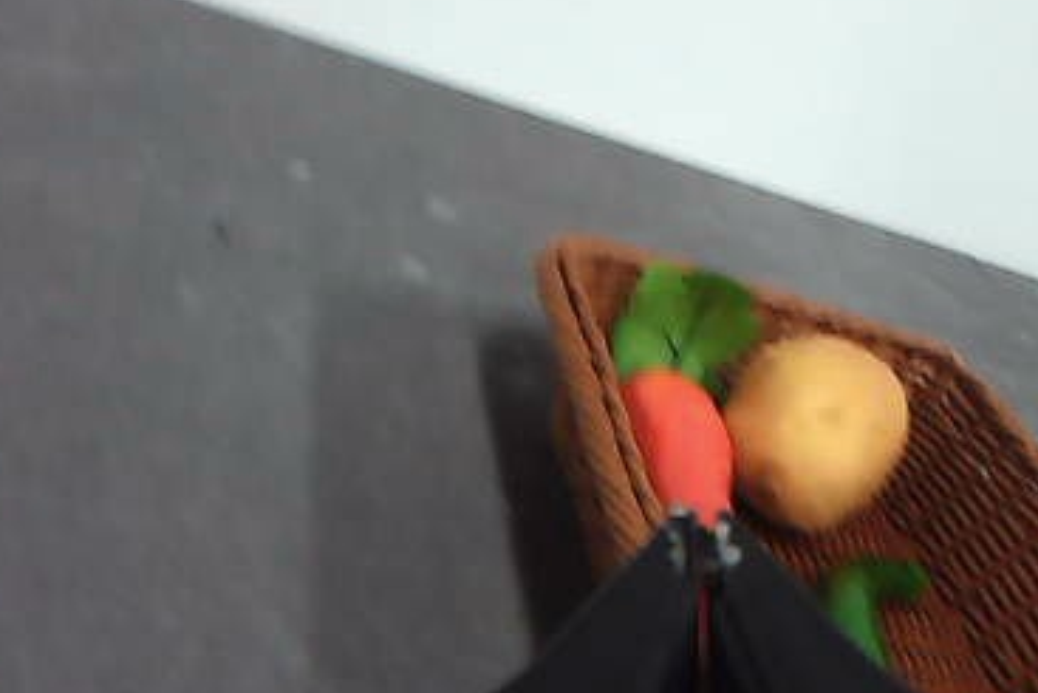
Q: If a spotlight crossed the photo starting at the right edge, would it light the long glossy green pepper at (855, 589) before or after lighting the centre?
A. before B. after
A: A.
Q: Would a line sliding down from the top of the photo reach the long glossy green pepper at (855, 589) before the round tan fruit at (815, 414)?
A. no B. yes
A: A.
